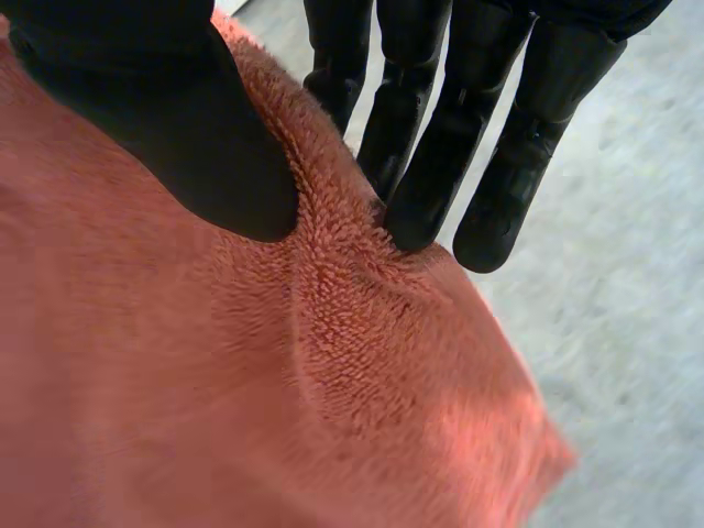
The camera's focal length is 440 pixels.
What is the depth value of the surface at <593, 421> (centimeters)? about 51.8 centimeters
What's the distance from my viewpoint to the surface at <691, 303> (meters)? about 0.560 meters
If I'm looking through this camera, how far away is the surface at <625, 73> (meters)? about 0.728 meters
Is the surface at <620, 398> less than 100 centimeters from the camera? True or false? true
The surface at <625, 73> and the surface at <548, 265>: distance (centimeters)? about 39.5 centimeters
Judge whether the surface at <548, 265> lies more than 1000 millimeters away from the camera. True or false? false
